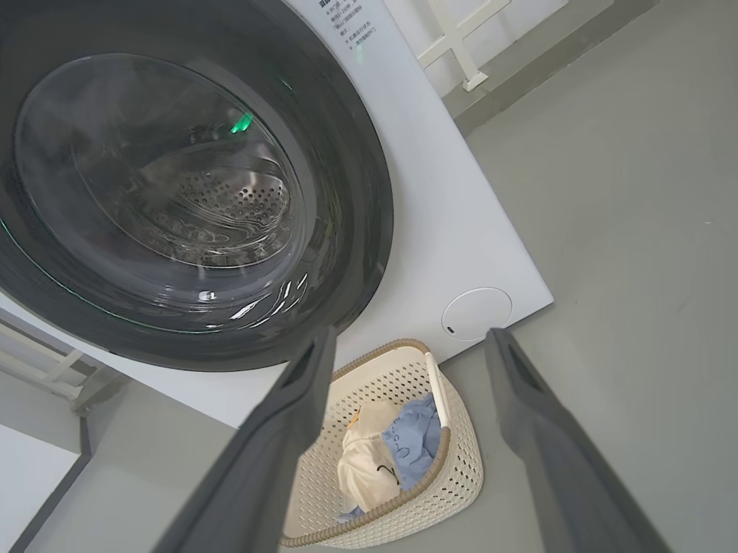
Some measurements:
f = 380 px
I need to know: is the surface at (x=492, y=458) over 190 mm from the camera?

yep

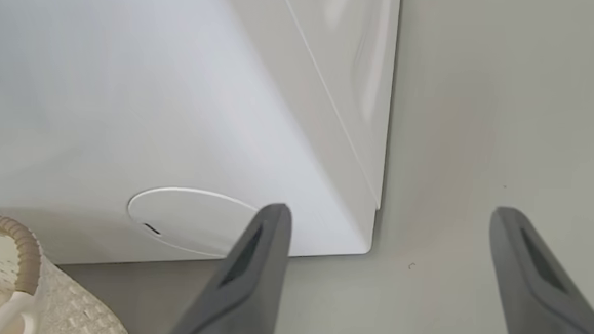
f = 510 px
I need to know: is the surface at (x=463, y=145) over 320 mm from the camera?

yep

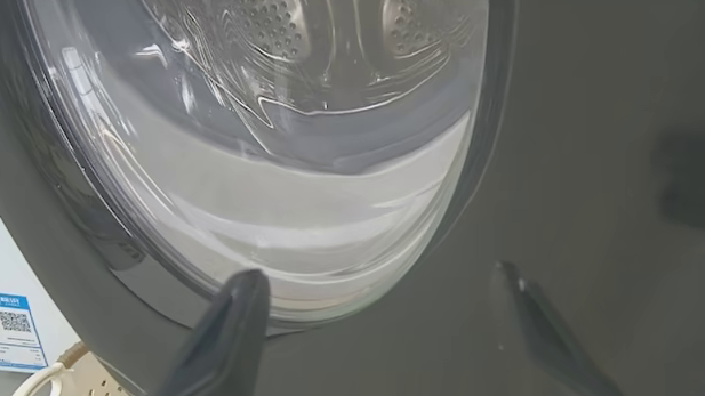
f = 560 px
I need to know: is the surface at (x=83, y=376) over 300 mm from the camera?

yep

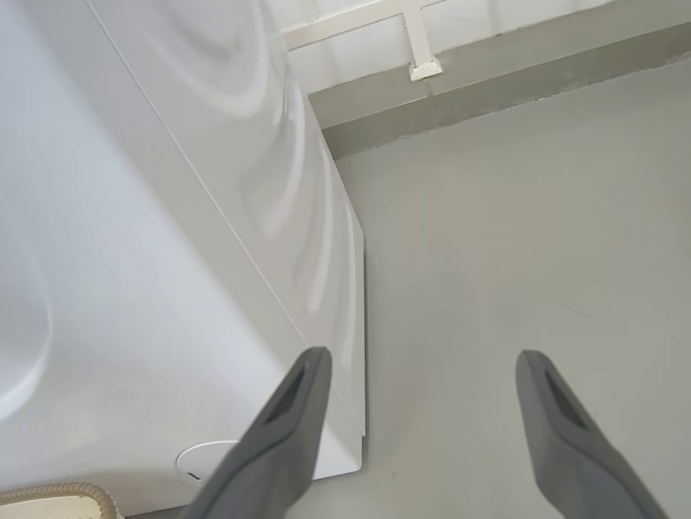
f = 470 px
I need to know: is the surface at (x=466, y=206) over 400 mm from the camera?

yep

